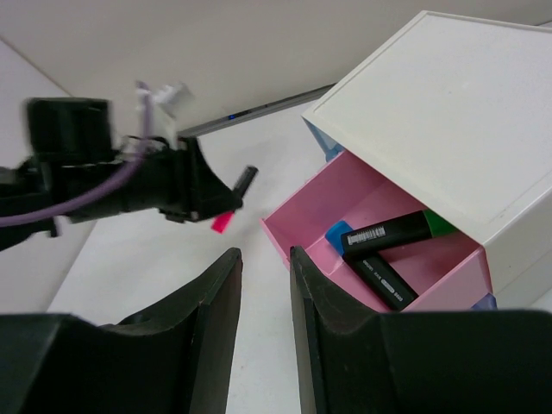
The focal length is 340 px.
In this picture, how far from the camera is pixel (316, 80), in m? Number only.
0.666
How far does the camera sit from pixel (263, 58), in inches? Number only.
25.6
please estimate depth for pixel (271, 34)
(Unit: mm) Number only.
604
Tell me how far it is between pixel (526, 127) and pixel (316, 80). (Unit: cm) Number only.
49.7
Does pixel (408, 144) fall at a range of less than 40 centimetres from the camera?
yes
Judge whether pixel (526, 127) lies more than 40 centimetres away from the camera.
no
